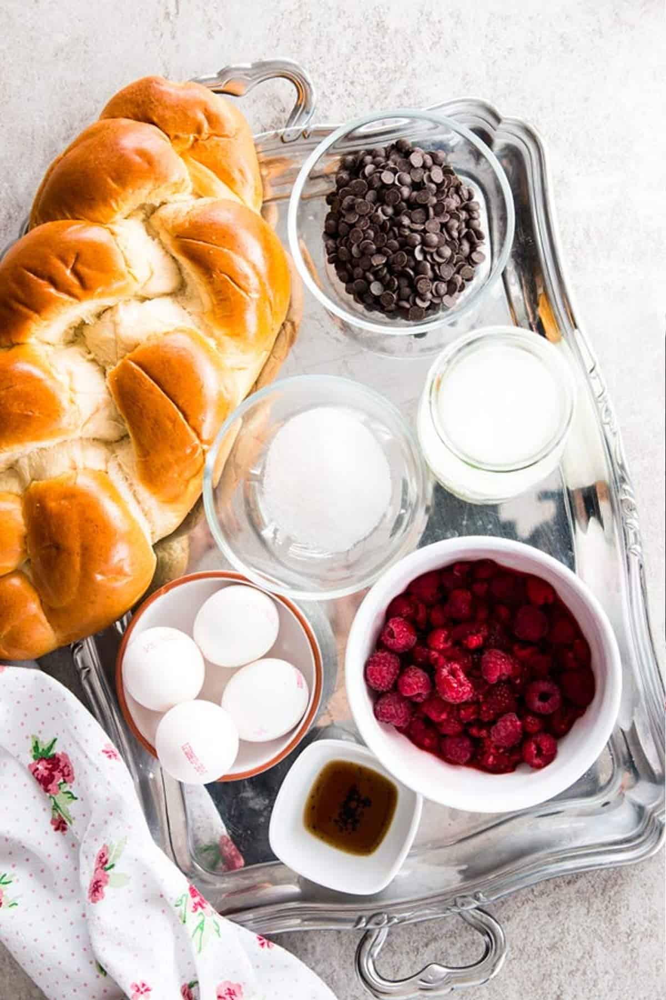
Estimate the distance between the camera and the glass jar of milk. A rough figure will do.
Answer: 0.77 m
Kindly provide the distance between the white bowl of raspberries seen at [483, 674] and the glass jar of milk seen at [497, 412]. A rough figure will do.
Answer: 0.15 m
Distance between the point at [458, 196] and the glass bowl of chocolate chips seen at [402, 225] please
A rough figure will do.
Answer: 0.04 m
How far is the white bowl of raspberries seen at [483, 674] from where the picture was taken? A rough figure will do.
Answer: 0.75 m
